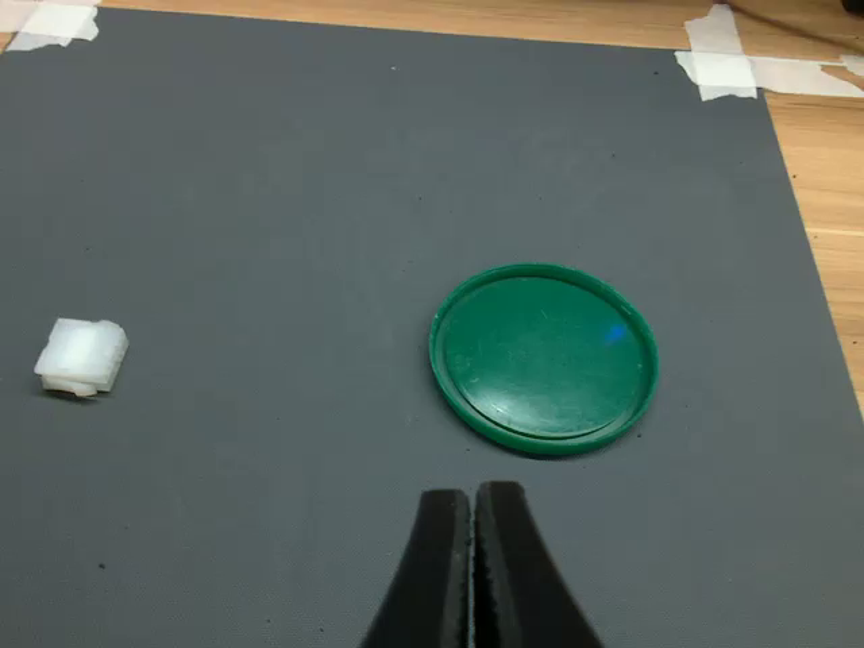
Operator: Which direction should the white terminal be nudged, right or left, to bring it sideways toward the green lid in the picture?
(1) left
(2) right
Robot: 2
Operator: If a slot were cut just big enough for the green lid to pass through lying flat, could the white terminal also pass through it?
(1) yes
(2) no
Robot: 1
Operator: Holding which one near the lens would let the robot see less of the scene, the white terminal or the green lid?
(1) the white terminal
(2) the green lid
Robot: 2
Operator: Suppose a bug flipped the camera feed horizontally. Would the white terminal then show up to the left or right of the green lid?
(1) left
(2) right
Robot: 2
